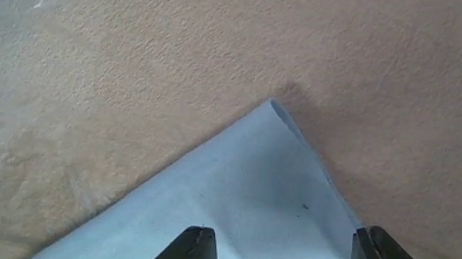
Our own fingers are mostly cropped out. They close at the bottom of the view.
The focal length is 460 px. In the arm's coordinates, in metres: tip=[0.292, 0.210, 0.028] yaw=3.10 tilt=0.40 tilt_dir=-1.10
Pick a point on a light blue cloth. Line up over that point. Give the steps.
Light blue cloth: at (256, 184)
Spot straight below the gripper: (301, 219)
Offset right in the picture: about -0.011 m
Offset up in the picture: about 0.009 m
Picture right, in the arm's axes = (cos(yaw), sin(yaw)) = (cos(3.10), sin(3.10)) = (-0.999, 0.042)
Picture up, in the arm's axes = (-sin(yaw), cos(yaw)) = (-0.042, -0.999)
Move = offset right * picture right + offset up * picture up = -0.011 * (-0.999, 0.042) + 0.009 * (-0.042, -0.999) = (0.011, -0.009) m
Target = tip + move = (0.292, 0.210) + (0.011, -0.009) = (0.303, 0.201) m
Length of the move = sqrt(0.011^2 + (-0.009)^2) = 0.014 m
Lined up before moving (within 0.02 m)? 0.014 < 0.02, so yes
